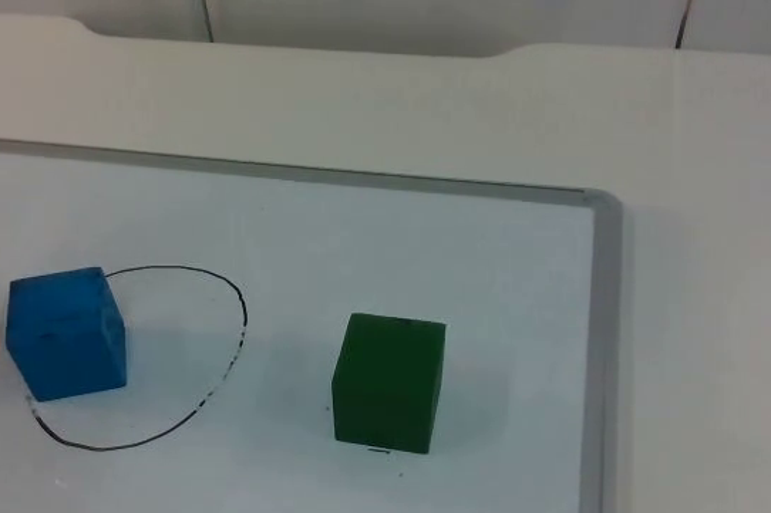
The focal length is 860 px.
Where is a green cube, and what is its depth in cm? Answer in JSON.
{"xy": [390, 382], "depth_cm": 40.8}
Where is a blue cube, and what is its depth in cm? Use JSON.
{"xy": [64, 334], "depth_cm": 44.3}
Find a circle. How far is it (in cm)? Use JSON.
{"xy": [234, 317], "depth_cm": 51.4}
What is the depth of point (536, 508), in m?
0.418
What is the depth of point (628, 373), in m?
0.472
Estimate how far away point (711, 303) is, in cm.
50.2
